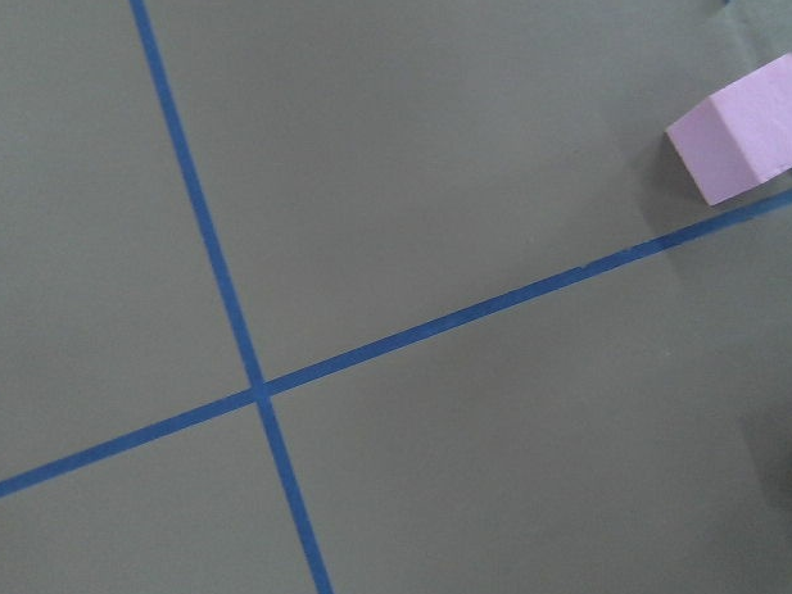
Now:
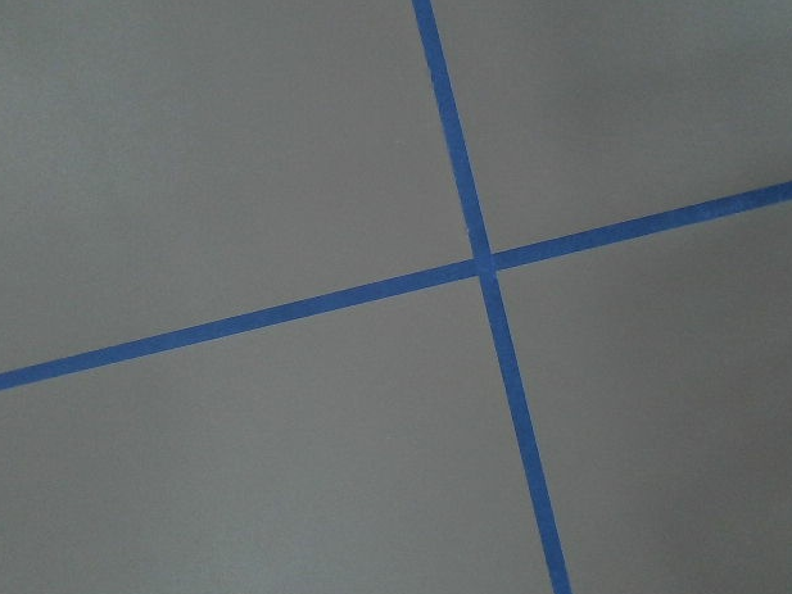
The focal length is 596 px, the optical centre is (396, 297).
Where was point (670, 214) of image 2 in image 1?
[404, 337]
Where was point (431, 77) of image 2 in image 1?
[203, 244]
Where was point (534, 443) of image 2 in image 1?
[317, 542]
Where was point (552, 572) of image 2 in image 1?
out of view
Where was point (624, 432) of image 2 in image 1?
[391, 522]
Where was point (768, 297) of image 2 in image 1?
[488, 394]
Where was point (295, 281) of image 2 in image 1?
[99, 425]
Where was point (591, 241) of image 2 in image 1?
[344, 365]
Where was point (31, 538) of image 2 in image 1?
out of view
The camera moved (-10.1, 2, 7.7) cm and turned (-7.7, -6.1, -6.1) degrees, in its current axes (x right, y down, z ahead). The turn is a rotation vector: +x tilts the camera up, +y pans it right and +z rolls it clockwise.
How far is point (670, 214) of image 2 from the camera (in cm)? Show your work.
In image 1: (404, 337)
Lens distortion: small
Corrected for the turn = (404, 337) rotated by (7.7, 6.1, 6.1) degrees = (468, 261)
Disparity in x = 468 - 670 = -202 px
Pixels from centre = 468 - 396 = 72 px
Depth = (focal length * move right - pixels from centre * move ahead) / disparity = (596 * (-10.1) - 72 * 7.7) / (-202) = (-6019.6 - 554.4) / (-202) = -6574 / (-202) = 32.5 cm
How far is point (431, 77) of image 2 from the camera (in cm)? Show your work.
In image 1: (203, 244)
Lens distortion: small
Corrected for the turn = (203, 244) rotated by (7.7, 6.1, 6.1) degrees = (278, 148)
Disparity in x = 278 - 431 = -153 px
Pixels from centre = 278 - 396 = -118 px
Depth = (focal length * move right - pixels from centre * move ahead) / disparity = (596 * (-10.1) - (-118) * 7.7) / (-153) = (-6019.6 - (-908.6)) / (-153) = -5111 / (-153) = 33.4 cm
